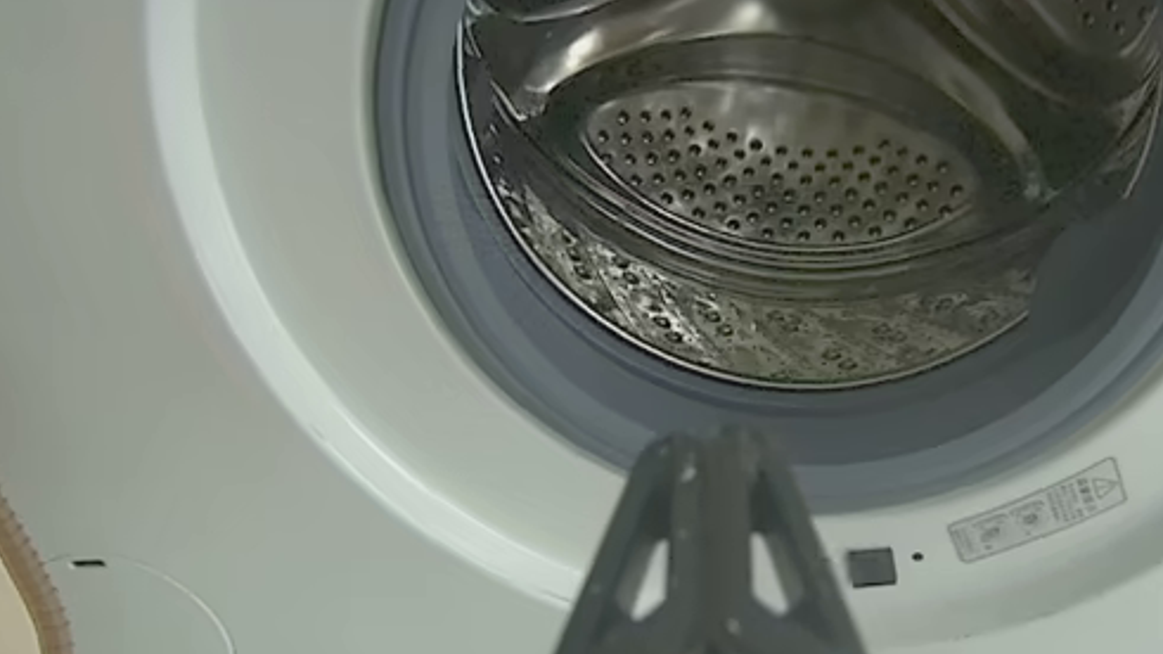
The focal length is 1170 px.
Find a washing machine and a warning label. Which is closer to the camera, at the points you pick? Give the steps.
Washing machine: pixel (977, 112), depth ≈ 76.8 cm
Warning label: pixel (1090, 491), depth ≈ 53.0 cm
Compare the depths: 53.0 < 76.8
Answer: warning label
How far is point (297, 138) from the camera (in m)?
0.47
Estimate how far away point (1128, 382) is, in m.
0.49
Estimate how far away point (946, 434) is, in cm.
52.5
